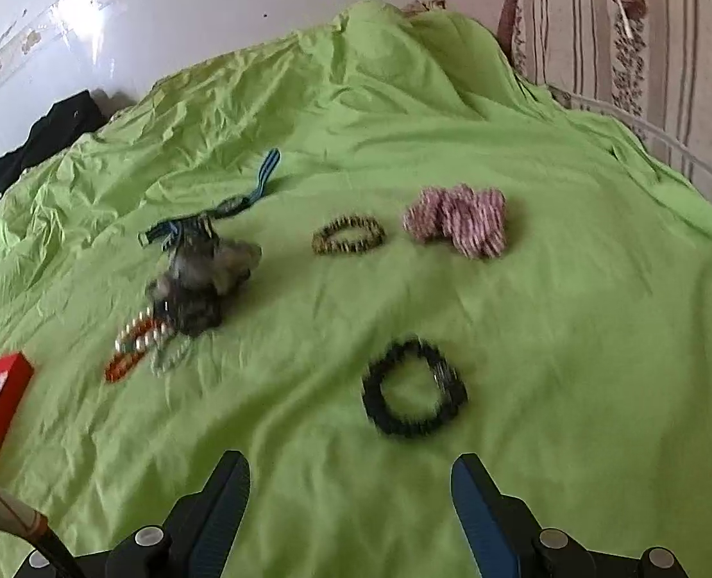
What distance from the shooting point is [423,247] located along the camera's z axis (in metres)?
0.288

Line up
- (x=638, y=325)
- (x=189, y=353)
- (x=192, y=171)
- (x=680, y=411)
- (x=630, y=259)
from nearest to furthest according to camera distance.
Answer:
(x=680, y=411), (x=638, y=325), (x=630, y=259), (x=189, y=353), (x=192, y=171)

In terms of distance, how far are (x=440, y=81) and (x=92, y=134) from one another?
59.4 cm

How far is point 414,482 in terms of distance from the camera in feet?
0.506

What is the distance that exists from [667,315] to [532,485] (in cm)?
13.7

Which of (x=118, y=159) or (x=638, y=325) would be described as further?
(x=118, y=159)

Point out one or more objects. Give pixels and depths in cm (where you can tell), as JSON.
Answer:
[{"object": "pink plaid scrunchie", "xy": [460, 219], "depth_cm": 27.0}, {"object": "leopard band", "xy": [351, 235]}, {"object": "grey scrunchie", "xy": [203, 280], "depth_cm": 26.2}, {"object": "black bead bracelet", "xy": [415, 389]}, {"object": "striped sofa", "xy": [710, 43]}]

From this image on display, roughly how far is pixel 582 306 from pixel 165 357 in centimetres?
29.9

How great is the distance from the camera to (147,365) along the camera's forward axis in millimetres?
283

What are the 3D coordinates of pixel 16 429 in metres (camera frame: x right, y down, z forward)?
(-0.334, 0.118, 0.259)

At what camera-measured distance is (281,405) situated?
210 mm

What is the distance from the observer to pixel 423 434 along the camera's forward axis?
173mm

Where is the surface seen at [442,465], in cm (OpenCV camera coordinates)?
(3.9, 7.7, 15.9)

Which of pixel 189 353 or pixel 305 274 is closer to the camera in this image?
pixel 189 353

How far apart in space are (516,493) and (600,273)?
6.13 inches

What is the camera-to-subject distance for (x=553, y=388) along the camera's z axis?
0.174 meters

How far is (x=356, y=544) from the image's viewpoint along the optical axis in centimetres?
13.3

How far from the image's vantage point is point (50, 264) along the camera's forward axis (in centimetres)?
55.1
